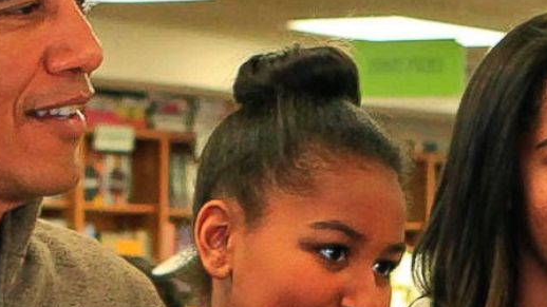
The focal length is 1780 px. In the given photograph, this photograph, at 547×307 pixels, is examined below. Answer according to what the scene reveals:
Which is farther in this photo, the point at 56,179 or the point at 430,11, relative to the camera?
the point at 430,11

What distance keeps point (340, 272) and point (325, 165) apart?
0.51ft

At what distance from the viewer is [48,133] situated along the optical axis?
1471 mm

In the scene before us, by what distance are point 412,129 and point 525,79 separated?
14229 millimetres

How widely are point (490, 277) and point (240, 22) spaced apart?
9088mm

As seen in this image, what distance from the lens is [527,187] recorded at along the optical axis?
90.5 inches

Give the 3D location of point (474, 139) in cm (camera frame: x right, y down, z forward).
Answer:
(26, -2, 233)

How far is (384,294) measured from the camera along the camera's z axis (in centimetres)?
214

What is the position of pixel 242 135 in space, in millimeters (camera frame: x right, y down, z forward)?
(-40, -23, 2292)

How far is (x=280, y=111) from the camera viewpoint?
2286 millimetres

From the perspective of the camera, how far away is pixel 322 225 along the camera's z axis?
2.14 m

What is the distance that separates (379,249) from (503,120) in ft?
0.93

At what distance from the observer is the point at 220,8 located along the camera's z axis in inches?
414

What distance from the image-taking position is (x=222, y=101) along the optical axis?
13.0 metres

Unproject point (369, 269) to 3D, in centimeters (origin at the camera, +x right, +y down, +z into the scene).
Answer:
(11, 14, 212)

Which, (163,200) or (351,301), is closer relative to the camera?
(351,301)

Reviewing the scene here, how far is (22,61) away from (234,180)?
0.82m

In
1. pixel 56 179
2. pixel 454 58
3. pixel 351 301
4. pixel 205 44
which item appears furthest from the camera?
pixel 205 44

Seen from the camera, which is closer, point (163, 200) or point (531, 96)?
point (531, 96)

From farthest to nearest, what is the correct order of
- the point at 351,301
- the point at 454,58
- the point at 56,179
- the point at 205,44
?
the point at 205,44
the point at 454,58
the point at 351,301
the point at 56,179

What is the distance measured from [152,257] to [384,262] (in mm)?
10220

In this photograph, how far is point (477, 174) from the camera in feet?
7.60

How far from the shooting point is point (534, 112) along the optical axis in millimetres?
2308
